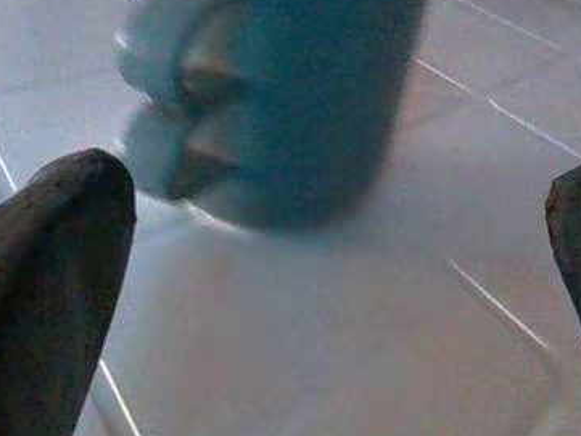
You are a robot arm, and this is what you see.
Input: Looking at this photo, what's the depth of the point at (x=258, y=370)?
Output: Approx. 14.8 centimetres.
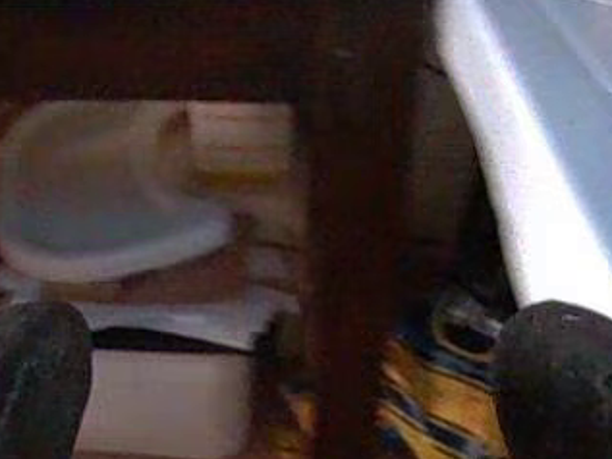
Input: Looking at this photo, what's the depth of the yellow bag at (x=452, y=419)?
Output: Approx. 85.7 centimetres.
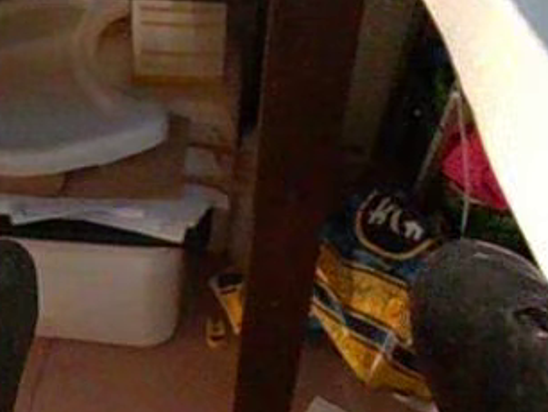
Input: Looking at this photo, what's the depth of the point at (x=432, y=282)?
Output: Approx. 10.2 centimetres.
